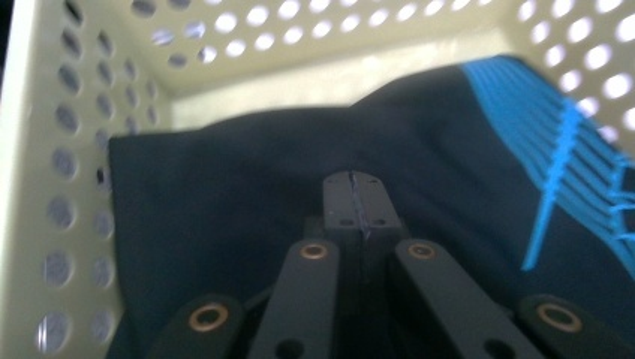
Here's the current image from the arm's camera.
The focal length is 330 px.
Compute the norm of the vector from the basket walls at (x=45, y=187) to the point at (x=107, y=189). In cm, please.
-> 2.3 centimetres
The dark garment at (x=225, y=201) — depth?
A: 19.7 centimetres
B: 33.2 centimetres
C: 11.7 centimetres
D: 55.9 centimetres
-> C
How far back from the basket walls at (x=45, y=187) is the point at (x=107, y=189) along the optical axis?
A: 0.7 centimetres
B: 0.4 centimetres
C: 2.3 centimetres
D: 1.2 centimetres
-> C
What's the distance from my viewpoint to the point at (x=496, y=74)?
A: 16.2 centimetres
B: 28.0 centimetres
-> A
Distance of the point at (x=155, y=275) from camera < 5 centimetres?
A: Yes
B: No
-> B
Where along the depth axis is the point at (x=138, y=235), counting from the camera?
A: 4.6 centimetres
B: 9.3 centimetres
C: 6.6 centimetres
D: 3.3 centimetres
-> B
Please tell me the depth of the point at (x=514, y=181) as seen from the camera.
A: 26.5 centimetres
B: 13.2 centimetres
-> B
